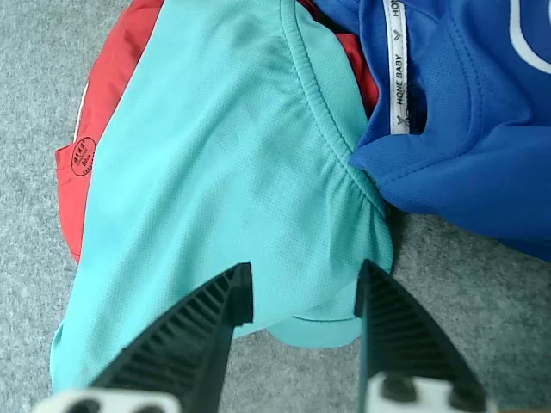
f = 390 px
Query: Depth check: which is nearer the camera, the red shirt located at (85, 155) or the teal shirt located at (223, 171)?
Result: The teal shirt
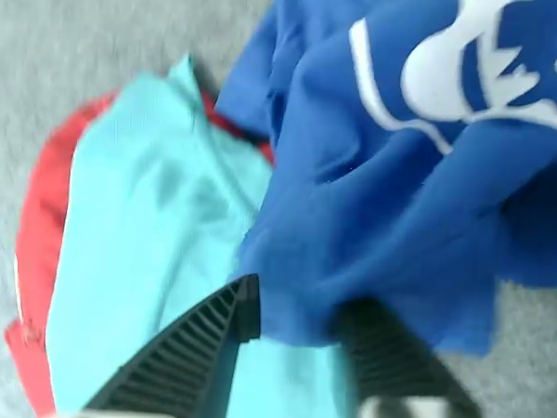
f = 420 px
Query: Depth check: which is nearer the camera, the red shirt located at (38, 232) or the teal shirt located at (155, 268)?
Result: The teal shirt
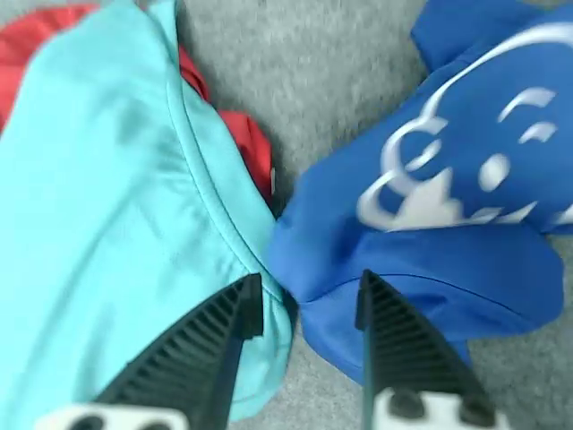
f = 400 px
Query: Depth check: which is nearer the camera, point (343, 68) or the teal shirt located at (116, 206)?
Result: The teal shirt located at (116, 206)
